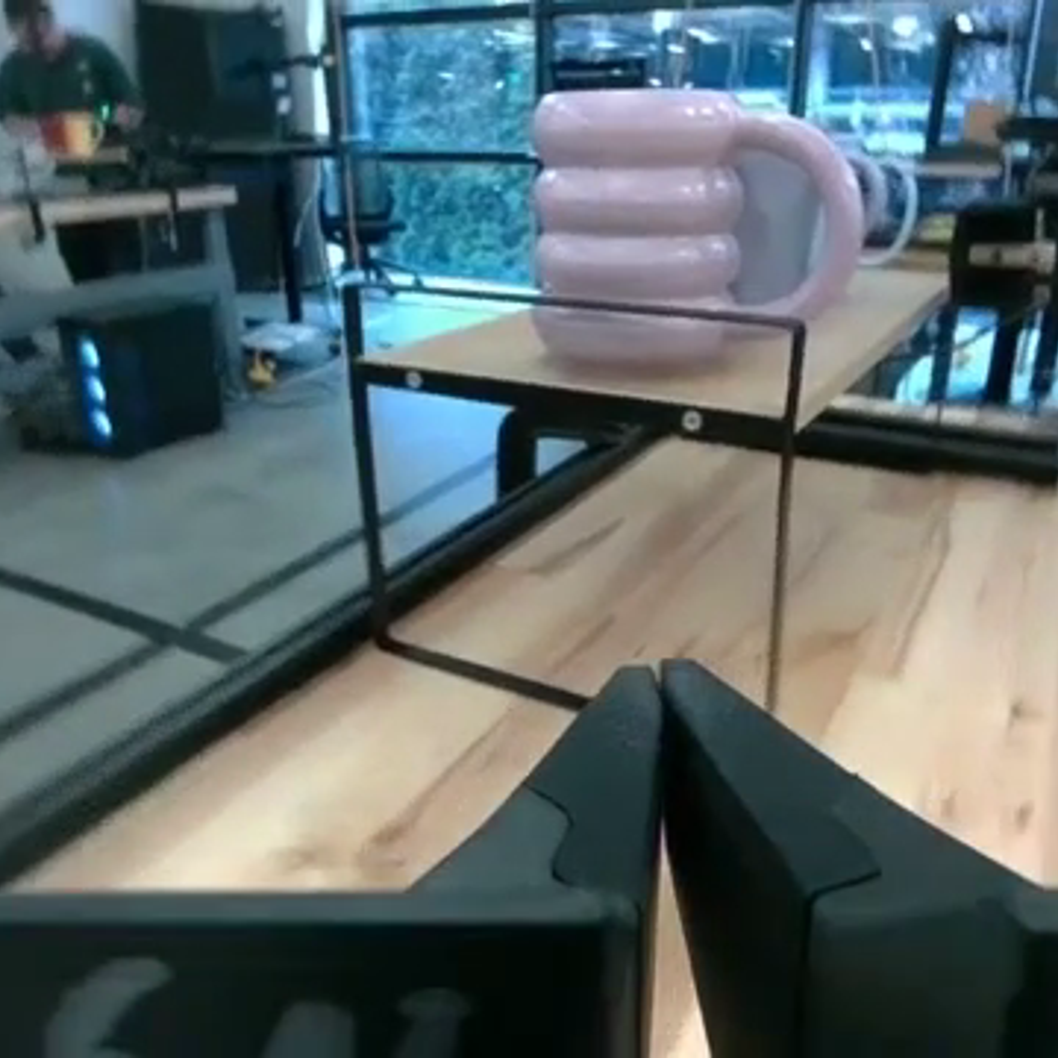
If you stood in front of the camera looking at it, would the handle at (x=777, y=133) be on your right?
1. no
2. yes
1.

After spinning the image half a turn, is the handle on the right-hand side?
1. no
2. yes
1.

